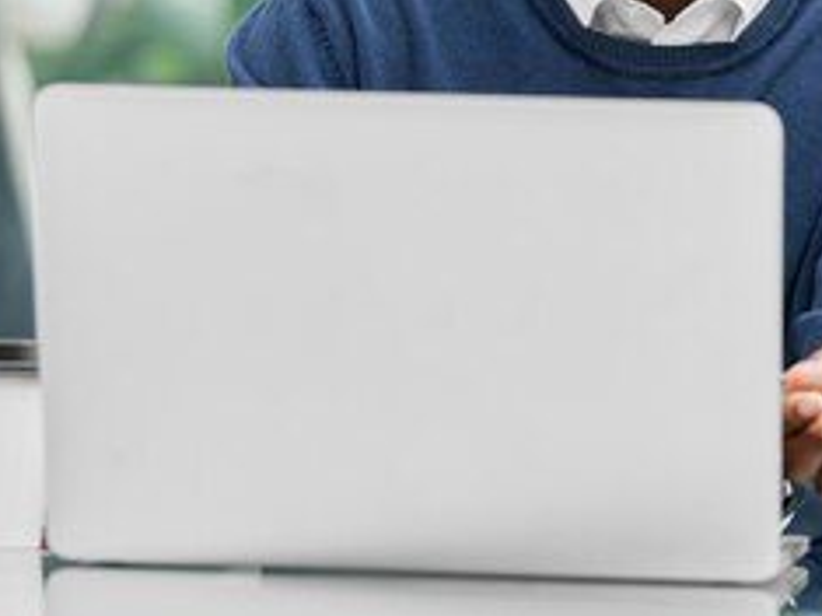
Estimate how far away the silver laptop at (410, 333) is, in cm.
179.3
